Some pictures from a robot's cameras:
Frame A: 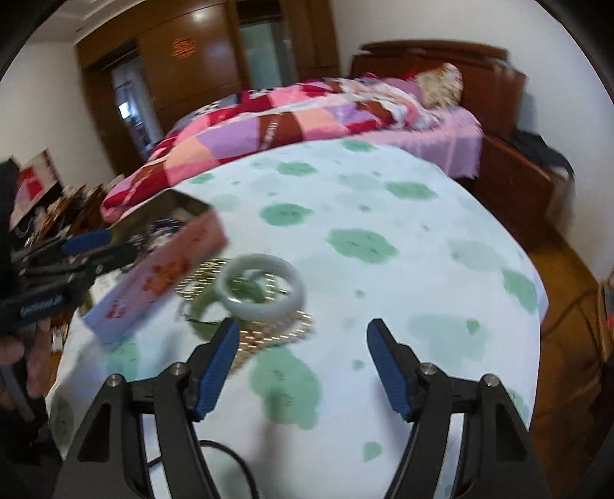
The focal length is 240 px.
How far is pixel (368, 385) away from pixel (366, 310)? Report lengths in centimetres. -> 6.1
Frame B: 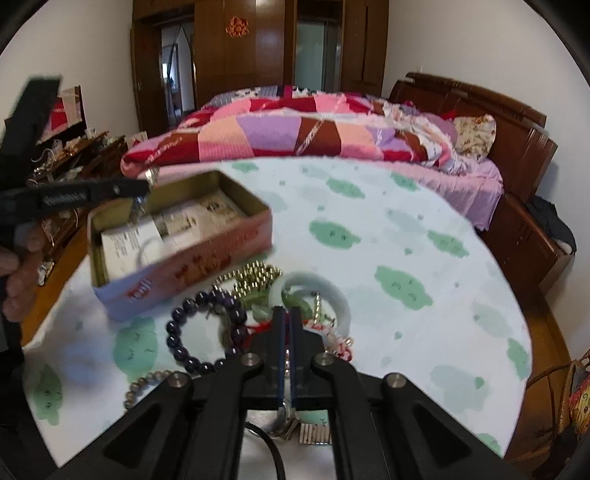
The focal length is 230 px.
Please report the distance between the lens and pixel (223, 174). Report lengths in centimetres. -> 31.4
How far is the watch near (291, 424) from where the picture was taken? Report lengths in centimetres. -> 12.2
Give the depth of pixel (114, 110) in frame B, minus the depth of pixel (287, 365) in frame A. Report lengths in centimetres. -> 168.4
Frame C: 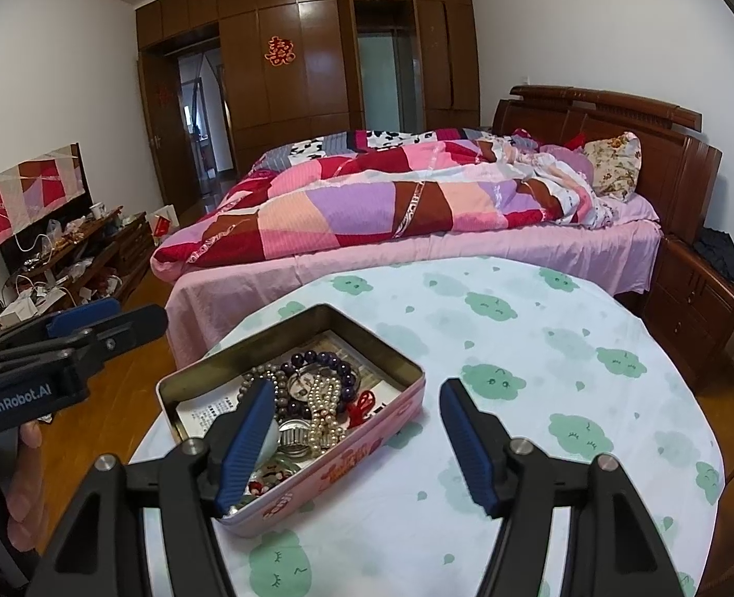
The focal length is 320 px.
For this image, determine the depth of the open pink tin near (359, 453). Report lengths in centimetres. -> 22.5
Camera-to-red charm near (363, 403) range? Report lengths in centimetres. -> 27.8
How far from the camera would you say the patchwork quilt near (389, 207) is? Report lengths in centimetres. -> 89.6
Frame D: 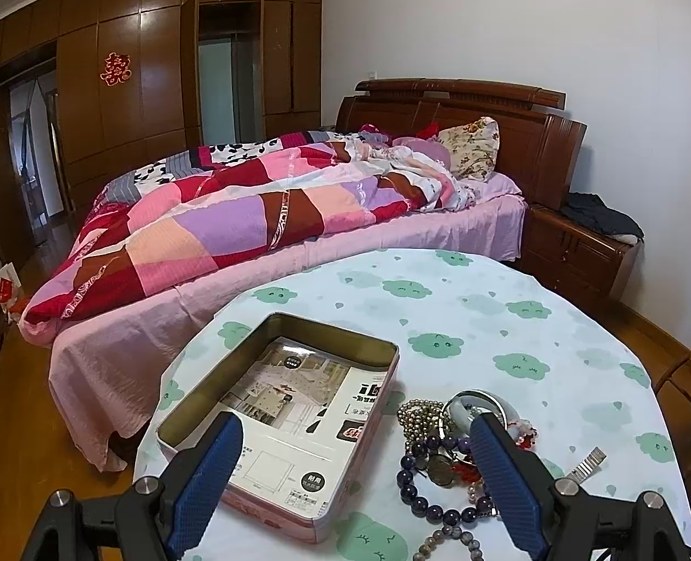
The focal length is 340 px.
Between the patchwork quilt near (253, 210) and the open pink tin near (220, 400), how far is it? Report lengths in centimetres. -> 73.0
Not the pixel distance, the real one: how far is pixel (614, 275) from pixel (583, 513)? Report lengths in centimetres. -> 150.9
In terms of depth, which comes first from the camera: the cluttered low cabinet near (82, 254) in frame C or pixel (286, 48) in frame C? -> cluttered low cabinet near (82, 254) in frame C
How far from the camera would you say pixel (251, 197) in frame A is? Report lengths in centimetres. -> 33.4
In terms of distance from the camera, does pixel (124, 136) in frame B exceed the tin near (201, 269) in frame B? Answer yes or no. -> yes
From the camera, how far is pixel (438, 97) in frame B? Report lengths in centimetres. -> 152.9
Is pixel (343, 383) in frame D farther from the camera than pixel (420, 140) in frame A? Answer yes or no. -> no
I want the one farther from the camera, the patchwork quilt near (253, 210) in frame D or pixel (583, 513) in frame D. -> patchwork quilt near (253, 210) in frame D
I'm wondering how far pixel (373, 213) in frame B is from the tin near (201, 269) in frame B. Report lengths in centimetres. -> 24.5
